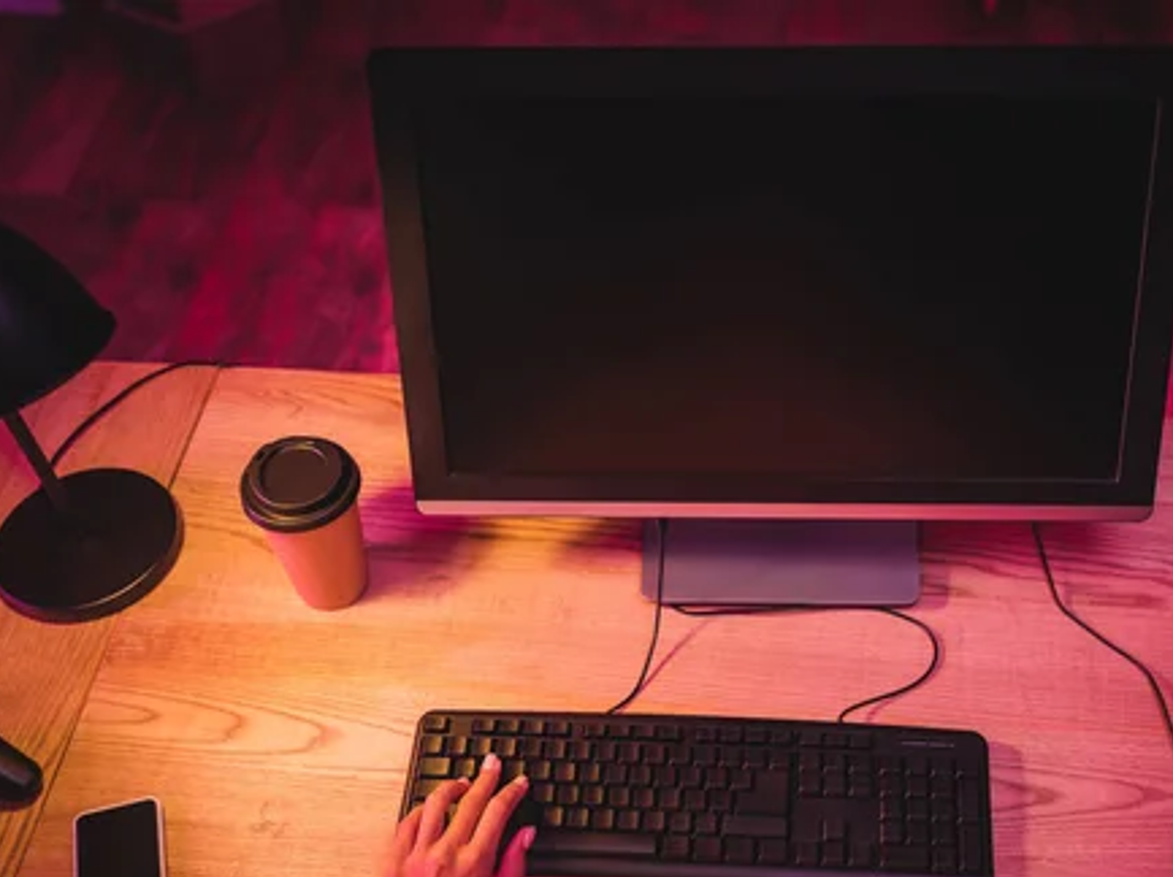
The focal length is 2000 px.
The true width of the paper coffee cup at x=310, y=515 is 8 cm.
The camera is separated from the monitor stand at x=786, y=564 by 160 cm.
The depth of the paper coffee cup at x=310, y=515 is 149 cm.
